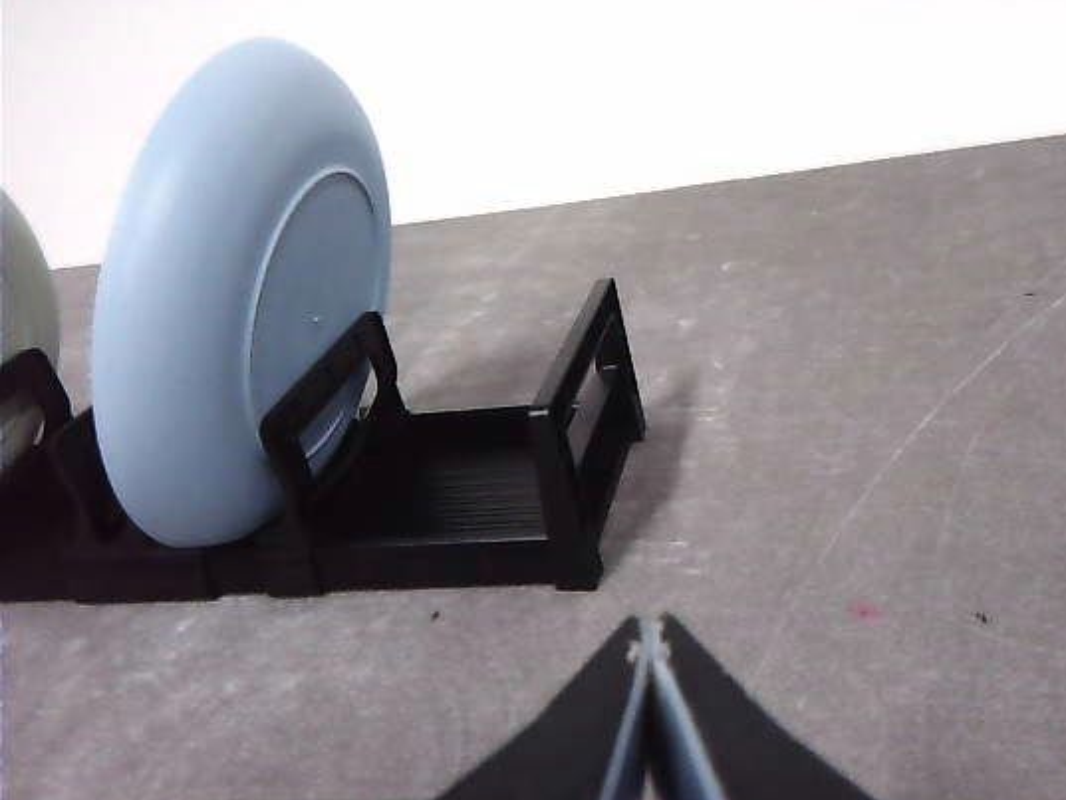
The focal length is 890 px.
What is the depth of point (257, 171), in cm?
29.1
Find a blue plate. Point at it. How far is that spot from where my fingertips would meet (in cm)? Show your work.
Where the fingertips would meet: at (650, 638), depth ≈ 13.4 cm
Blue plate: at (249, 239), depth ≈ 29.2 cm
Ahead = object depth - fingertip depth = 29.2 - 13.4 = 15.8 cm
Right of the fingertips ≈ -13.0 cm
Down from the fingertips ≈ -9.9 cm
Total distance = √(ahead² + right² + down²) = √(15.8² + (-13.0)² + (-9.9)²) = 22.7 cm
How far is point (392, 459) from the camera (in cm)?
43.3
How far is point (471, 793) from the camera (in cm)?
8.1
